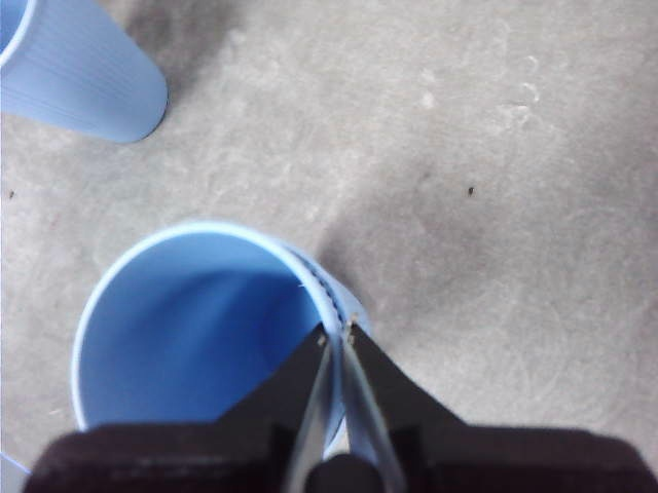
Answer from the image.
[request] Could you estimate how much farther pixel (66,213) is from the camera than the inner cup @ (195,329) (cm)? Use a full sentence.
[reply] How much farther pixel (66,213) is than the inner cup @ (195,329) from the camera: 12.0 cm.
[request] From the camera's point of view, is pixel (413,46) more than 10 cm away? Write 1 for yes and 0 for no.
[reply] 1
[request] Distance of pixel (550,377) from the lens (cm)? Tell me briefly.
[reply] The image puts pixel (550,377) at a depth of 22.1 cm.
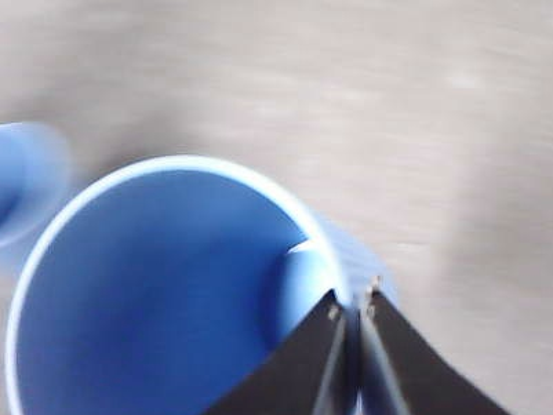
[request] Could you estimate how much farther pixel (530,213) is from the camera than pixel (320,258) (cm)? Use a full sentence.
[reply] How much farther pixel (530,213) is than pixel (320,258) from the camera: 14.3 cm.
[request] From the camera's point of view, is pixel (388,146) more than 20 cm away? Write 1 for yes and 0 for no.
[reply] 1
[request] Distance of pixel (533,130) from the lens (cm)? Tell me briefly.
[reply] The image puts pixel (533,130) at a depth of 41.4 cm.
